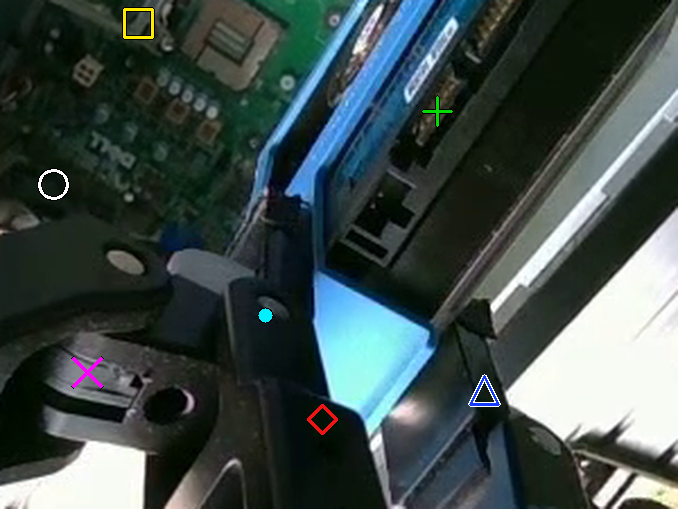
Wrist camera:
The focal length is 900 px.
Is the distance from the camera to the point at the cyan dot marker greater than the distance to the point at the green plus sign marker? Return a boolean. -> false
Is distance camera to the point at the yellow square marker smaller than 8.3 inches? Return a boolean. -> false
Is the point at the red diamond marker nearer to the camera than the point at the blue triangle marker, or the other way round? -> The point at the red diamond marker is in front.
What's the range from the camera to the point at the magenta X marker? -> Approximately 4.0 inches.
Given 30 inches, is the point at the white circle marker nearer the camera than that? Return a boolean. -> true
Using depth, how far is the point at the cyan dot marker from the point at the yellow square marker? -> Somewhere around 14.5 inches.
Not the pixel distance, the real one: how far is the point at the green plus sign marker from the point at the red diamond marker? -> Just about 2.6 inches.
